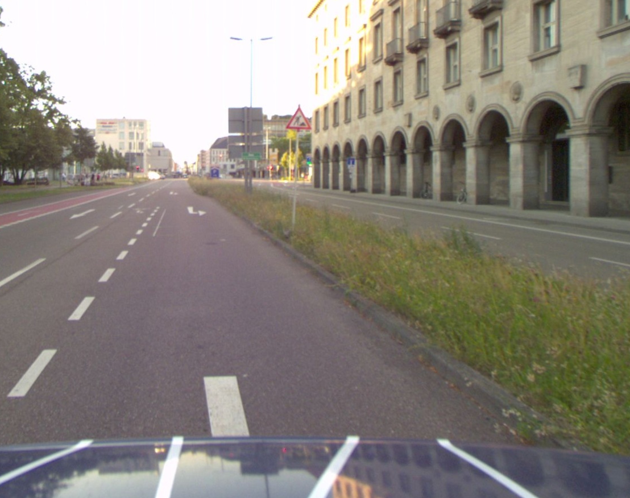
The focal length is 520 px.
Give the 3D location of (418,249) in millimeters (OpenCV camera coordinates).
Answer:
(1618, -32, 9897)

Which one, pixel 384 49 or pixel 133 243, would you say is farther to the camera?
pixel 384 49

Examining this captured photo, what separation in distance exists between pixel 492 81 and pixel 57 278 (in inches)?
952

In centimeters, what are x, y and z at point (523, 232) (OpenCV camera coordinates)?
(595, -65, 1821)

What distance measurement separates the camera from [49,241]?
39.2ft

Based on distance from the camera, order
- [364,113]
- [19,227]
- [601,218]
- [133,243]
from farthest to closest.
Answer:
[364,113] → [601,218] → [19,227] → [133,243]

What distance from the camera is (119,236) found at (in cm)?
1312

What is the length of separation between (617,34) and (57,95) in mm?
51718

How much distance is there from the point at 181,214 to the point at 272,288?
13032mm

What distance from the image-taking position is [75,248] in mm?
11036

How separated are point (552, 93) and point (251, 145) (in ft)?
42.9

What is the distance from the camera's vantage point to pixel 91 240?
1239 cm

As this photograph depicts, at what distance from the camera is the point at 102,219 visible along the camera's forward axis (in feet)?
57.9

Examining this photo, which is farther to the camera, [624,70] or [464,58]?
[464,58]

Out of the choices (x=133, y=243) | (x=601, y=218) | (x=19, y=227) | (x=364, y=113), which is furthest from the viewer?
(x=364, y=113)

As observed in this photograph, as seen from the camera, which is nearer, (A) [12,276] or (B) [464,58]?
(A) [12,276]

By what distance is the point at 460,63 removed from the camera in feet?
96.3

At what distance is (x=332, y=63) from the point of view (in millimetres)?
52095

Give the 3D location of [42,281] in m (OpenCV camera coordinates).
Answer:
(-4.38, 0.58, 7.63)

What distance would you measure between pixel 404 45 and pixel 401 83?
272 centimetres

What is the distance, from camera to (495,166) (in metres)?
33.7

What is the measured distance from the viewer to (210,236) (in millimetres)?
13277

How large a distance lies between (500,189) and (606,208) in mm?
11534
